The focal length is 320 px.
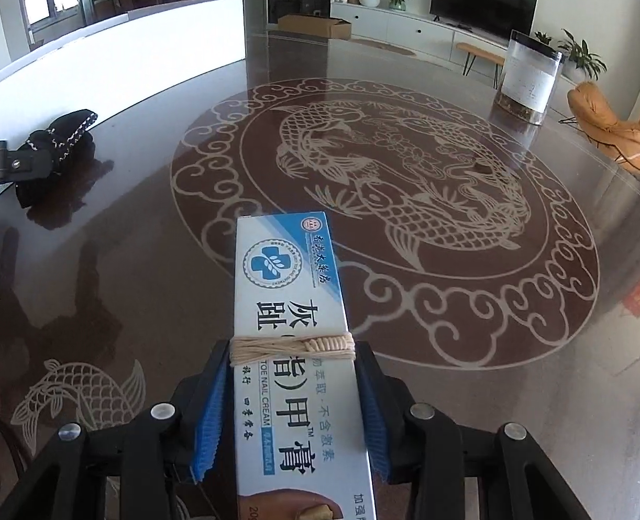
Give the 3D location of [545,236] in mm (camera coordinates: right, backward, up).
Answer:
(180, -209, 19)

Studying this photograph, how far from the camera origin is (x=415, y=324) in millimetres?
155

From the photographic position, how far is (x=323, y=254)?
140 millimetres

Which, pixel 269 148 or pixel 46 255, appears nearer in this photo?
pixel 46 255

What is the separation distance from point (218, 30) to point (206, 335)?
0.43m

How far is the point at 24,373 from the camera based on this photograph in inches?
4.33

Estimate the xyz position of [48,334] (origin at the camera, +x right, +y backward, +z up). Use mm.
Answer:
(-148, -128, -41)

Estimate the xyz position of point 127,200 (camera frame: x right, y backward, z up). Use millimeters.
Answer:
(-137, -199, 44)

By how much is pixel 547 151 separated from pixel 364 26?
3031 millimetres

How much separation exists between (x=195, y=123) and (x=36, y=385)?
25.9 cm

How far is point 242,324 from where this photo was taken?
117mm

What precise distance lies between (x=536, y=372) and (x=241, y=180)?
222mm

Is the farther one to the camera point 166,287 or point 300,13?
point 300,13

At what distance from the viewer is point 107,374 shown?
0.12m

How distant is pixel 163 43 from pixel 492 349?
0.44m

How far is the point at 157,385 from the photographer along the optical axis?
123mm

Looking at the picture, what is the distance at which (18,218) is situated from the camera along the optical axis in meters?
0.18

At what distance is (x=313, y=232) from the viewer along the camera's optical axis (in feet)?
0.48

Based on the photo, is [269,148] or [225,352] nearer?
[225,352]

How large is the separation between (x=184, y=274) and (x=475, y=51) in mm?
2798

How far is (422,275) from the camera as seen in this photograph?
0.17 meters

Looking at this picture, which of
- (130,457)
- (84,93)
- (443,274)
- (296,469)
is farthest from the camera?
(84,93)

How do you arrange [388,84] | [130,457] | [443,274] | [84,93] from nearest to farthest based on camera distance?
[130,457] → [443,274] → [84,93] → [388,84]
